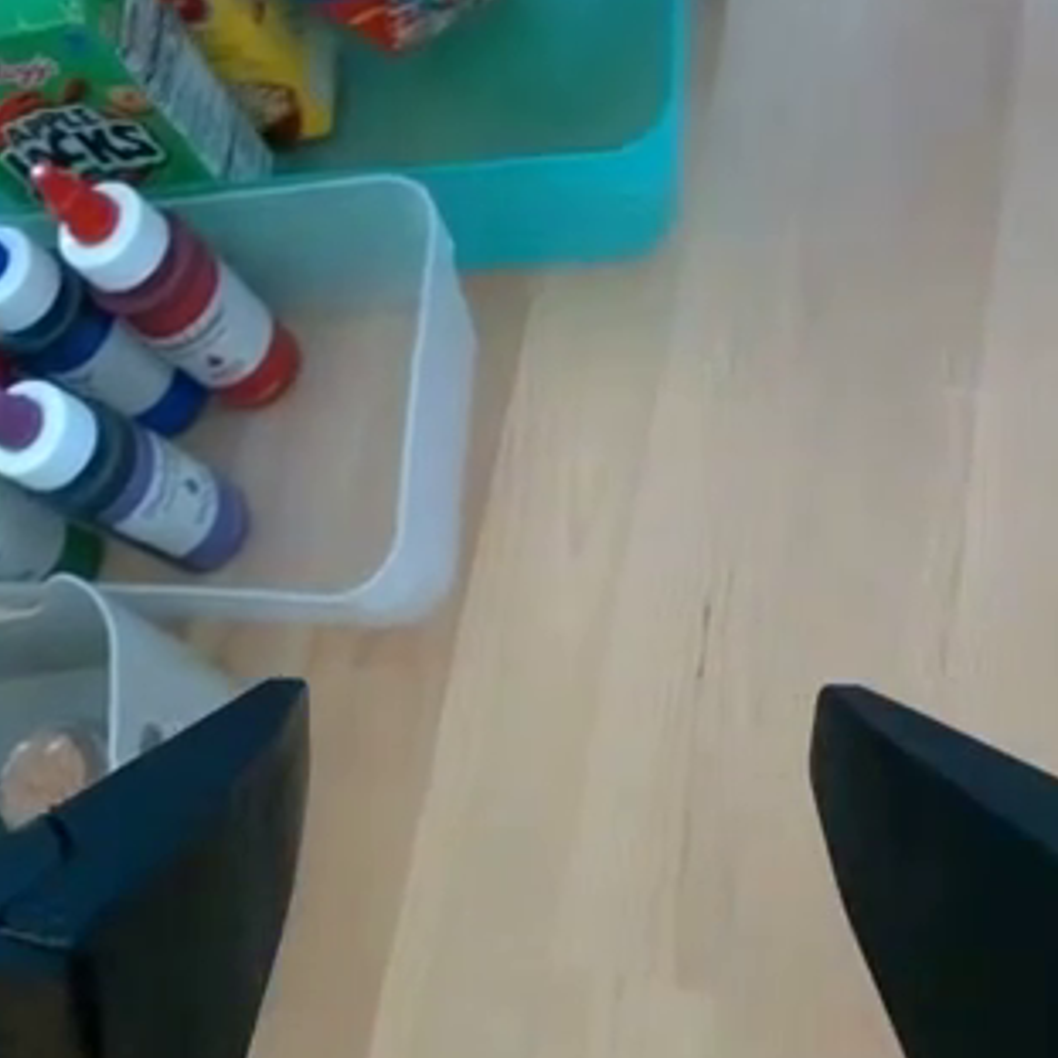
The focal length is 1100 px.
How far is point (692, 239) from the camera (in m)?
0.36
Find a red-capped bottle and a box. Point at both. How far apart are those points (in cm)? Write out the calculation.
Red-capped bottle: at (168, 287), depth ~ 31.9 cm
Box: at (42, 56), depth ~ 30.8 cm
Gap across the image ~ 7.1 cm
Depth gap = 31.9 - 30.8 = 1.1 cm
Distance = sqrt(gap across the image**2 + depth gap**2) = sqrt(7.1**2 + 1.1**2) = 7.2 cm
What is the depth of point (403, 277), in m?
0.36
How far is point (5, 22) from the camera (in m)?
0.30
